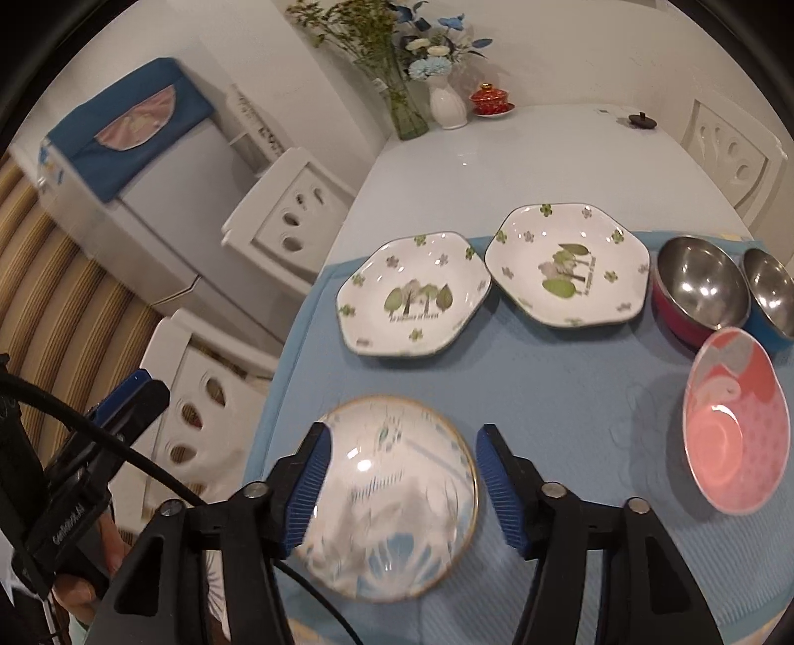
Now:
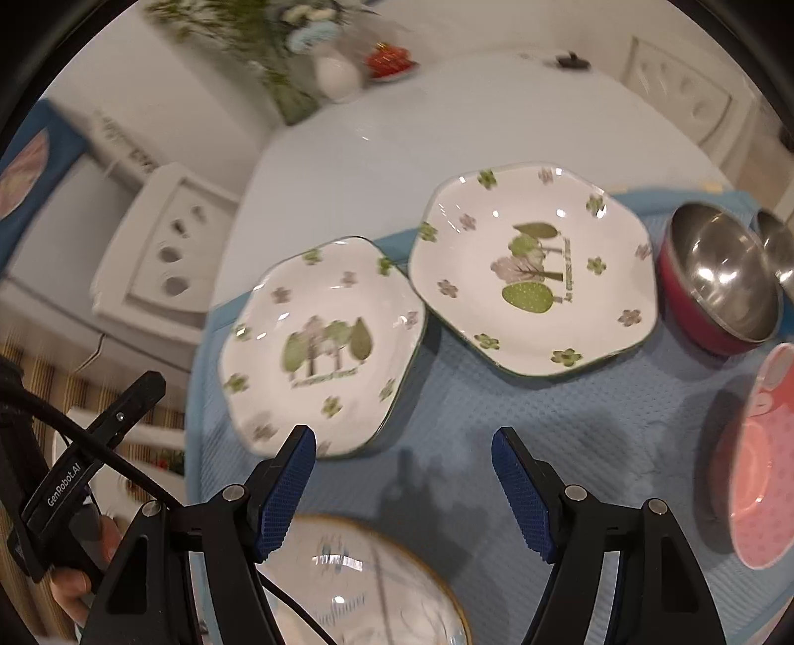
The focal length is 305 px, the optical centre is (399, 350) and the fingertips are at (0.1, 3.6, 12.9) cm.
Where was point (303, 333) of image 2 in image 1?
[404, 288]
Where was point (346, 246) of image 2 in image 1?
[445, 238]
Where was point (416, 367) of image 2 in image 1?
[477, 314]
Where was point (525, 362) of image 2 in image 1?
[546, 317]
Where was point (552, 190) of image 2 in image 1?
[589, 223]
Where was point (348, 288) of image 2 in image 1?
[442, 264]
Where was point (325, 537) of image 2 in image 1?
[387, 420]
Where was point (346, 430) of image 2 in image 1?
[424, 347]
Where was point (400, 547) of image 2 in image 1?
[447, 426]
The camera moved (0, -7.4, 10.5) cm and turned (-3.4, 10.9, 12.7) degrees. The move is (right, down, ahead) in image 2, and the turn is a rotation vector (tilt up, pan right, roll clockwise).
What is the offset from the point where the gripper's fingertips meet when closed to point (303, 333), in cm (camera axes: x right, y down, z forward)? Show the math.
In image 1: (404, 288)
Lens distortion: small
With the camera's turn undone = (404, 288) rotated by (3.4, -10.9, -12.7) degrees = (329, 275)
Parallax in y = 275 - 333 = -58 px
Pixels from centre = 275 - 350 = -75 px
Depth = (focal length * move down - pixels from centre * move ahead) / parallax = (305 * (-7.4) - (-75) * 10.5) / (-58) = (-2257 - (-787.5)) / (-58) = -1469.5 / (-58) = 25.3 cm
Right of the camera: about -8.3 cm
Down from the camera: about -1.5 cm
From the fingertips = (right, down, depth) - fingertips = (-8.3, -1.5, 25.3) - (0.1, 3.6, 12.9) = (-8.4, -5.1, 12.4) cm
Between the fingers? no
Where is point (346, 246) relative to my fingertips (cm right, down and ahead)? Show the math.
In image 1: (445, 238)
Lens distortion: too large to triangulate
Depth: about 24.1 cm
Right of the camera: about -4.5 cm
Down from the camera: about -8.6 cm
From the fingertips = (right, down, depth) - fingertips = (-4.5, -8.6, 24.1) - (0.1, 3.6, 12.9) = (-4.6, -12.2, 11.2) cm
Between the fingers? no
